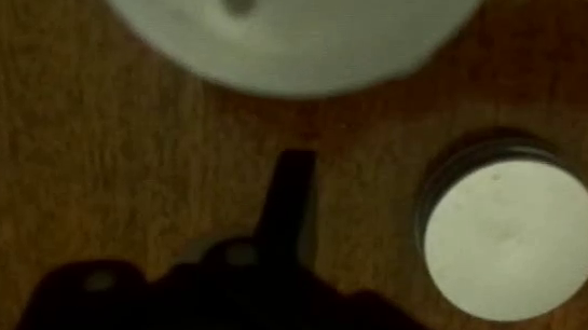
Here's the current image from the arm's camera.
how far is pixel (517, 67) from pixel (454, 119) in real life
19 mm

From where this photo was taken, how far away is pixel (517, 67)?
176 mm

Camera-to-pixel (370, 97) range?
180 mm

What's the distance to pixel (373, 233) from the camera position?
193 mm

